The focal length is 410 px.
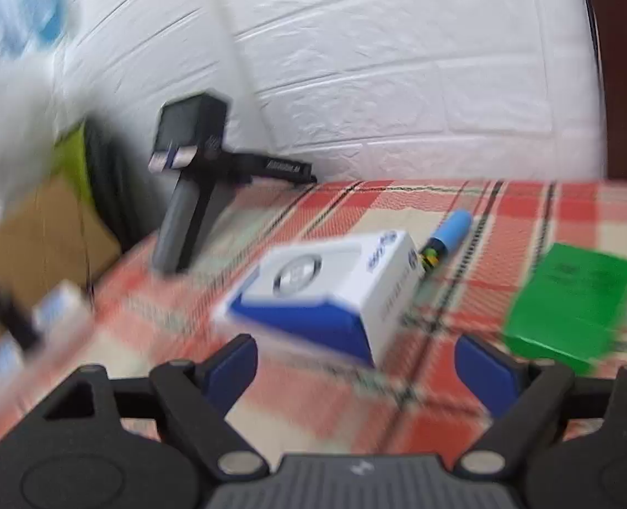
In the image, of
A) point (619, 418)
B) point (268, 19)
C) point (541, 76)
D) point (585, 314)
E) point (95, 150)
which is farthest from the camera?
point (95, 150)

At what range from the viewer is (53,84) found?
57.0cm

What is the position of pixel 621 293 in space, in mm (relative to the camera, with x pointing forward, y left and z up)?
(177, -165, -22)

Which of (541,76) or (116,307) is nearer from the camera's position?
(541,76)

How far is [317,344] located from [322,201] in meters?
0.23

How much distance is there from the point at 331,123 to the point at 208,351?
0.887ft

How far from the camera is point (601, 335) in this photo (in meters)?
0.16

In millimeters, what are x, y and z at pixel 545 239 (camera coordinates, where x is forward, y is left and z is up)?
(266, -169, 11)

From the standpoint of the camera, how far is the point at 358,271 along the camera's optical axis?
223 mm

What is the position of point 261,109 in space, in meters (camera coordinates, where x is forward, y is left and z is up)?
(0.461, 0.064, 0.169)

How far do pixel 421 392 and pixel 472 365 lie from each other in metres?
0.10

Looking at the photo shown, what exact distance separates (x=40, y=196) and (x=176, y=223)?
28.3 centimetres

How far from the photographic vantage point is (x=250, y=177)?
1.330ft

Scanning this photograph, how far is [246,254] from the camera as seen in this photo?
0.38m

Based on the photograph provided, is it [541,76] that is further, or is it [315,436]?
[541,76]

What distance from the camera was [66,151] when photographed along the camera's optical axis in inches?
24.20

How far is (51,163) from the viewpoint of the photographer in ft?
1.94

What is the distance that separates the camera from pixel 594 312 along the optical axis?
0.18m

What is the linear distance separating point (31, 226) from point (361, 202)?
44.3 centimetres

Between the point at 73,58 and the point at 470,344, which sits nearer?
the point at 470,344

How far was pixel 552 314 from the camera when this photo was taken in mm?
188

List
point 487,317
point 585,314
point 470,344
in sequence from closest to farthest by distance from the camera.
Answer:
point 470,344 → point 585,314 → point 487,317

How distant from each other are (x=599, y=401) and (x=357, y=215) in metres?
0.31
